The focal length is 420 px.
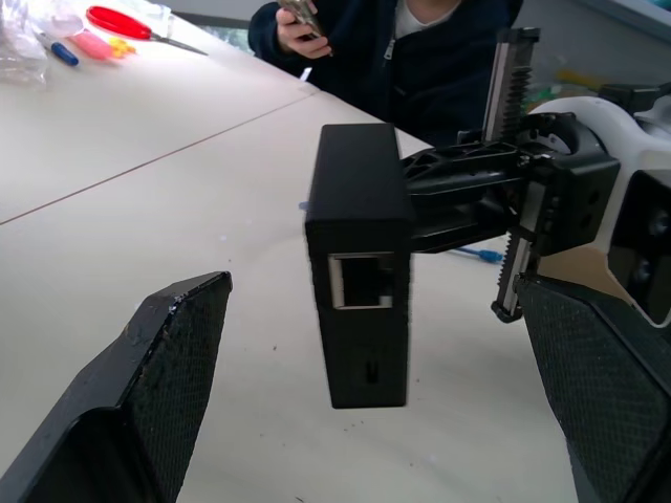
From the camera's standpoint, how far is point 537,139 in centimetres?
15.2

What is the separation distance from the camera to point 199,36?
65.3 centimetres

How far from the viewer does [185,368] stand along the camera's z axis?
74mm

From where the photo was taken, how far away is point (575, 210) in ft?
0.44

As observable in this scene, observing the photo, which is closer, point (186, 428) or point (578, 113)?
point (186, 428)

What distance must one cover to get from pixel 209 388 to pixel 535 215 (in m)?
0.12

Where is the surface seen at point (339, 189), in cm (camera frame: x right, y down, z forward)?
(0.1, -1.4, 9.0)

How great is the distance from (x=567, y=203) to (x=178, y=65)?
0.53 meters

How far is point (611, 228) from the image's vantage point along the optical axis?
139 mm

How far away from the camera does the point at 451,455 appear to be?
0.23m

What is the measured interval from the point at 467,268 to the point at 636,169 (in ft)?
0.91

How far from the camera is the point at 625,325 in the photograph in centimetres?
6.7

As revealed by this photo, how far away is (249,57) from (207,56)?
0.325ft

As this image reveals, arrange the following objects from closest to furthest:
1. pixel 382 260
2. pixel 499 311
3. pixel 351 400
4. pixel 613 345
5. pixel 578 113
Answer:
pixel 613 345
pixel 382 260
pixel 351 400
pixel 578 113
pixel 499 311

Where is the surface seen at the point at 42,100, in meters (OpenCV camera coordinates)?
(-0.253, -0.133, 0.354)

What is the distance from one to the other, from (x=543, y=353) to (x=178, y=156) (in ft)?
1.14

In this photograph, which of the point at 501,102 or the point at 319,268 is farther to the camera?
the point at 501,102

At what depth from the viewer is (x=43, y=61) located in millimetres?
397

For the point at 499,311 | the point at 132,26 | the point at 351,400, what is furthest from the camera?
the point at 132,26

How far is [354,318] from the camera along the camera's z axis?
3.71 inches

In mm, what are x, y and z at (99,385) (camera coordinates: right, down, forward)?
(-35, 19, 60)

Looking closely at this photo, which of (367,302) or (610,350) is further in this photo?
(367,302)

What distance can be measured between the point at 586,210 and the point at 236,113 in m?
0.42
